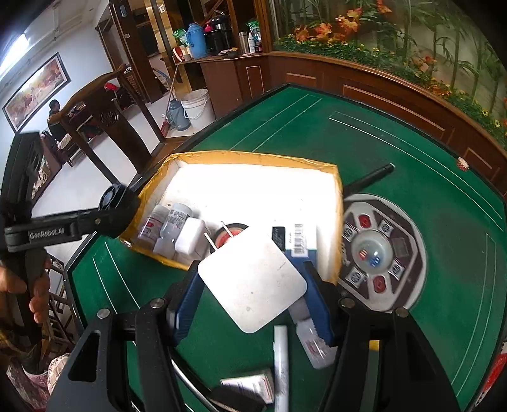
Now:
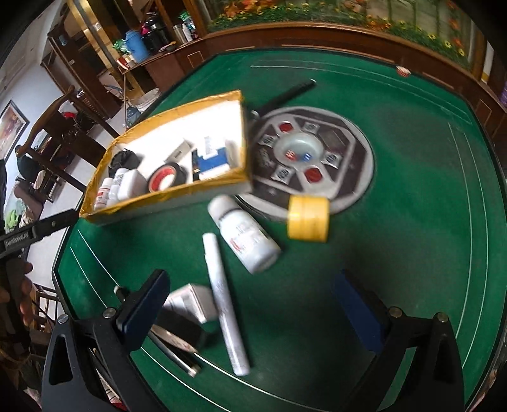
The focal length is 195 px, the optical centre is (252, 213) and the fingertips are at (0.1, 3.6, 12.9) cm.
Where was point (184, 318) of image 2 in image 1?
[250, 399]
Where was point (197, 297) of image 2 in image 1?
[268, 385]
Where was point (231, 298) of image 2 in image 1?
[288, 382]
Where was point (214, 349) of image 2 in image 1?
out of view
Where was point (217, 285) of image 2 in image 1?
[282, 371]
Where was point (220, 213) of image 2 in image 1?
[303, 316]
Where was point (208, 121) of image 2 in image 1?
[295, 186]
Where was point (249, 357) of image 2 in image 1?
out of view
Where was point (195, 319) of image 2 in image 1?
[261, 400]
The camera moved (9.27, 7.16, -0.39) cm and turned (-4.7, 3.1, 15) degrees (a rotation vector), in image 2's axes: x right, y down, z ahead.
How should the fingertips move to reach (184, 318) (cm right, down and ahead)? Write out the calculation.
Match in image 1: (250, 399)
Lens distortion: too large to triangulate
Depth by eye ≈ 13.0 cm
Right of the camera ≈ -5.3 cm
Down from the camera ≈ 8.3 cm
Offset = (right, down, depth) - fingertips = (-5.3, 8.3, 13.0) - (0.1, 3.6, 12.9) = (-5.4, 4.7, 0.1) cm
Between the fingers? no
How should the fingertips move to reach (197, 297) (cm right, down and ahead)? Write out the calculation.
Match in image 1: (268, 385)
Lens distortion: too large to triangulate
Depth by eye ≈ 14.5 cm
Right of the camera ≈ -4.5 cm
Down from the camera ≈ 6.9 cm
Offset = (right, down, depth) - fingertips = (-4.5, 6.9, 14.5) - (0.1, 3.6, 12.9) = (-4.6, 3.3, 1.6) cm
Between the fingers? no
